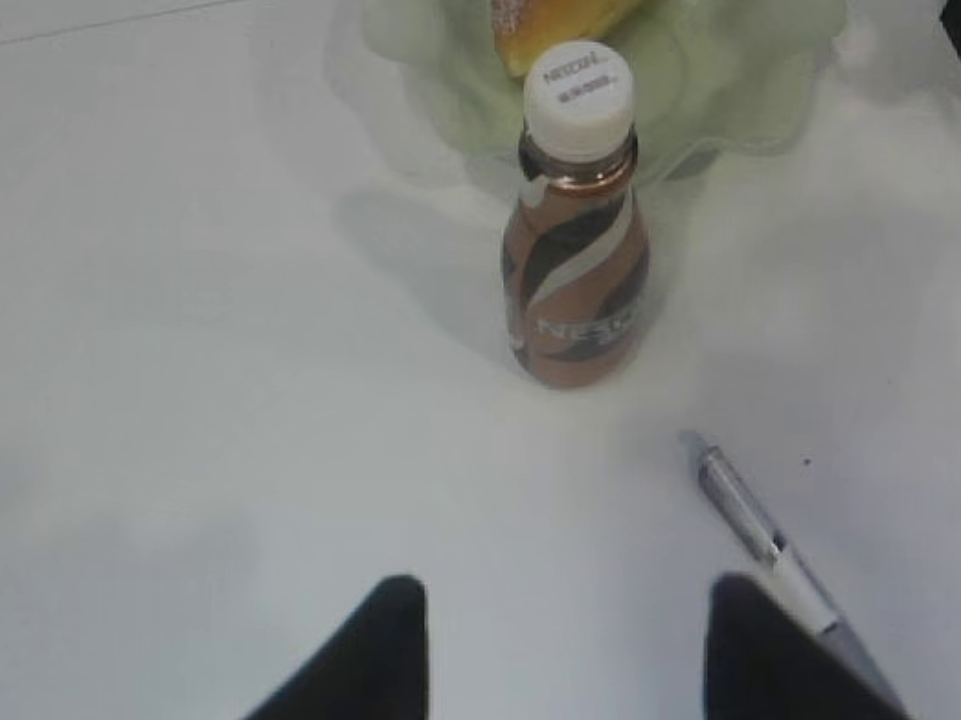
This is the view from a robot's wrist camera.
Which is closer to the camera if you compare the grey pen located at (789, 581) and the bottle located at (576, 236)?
the bottle
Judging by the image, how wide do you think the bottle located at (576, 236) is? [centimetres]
roughly 4.3 centimetres
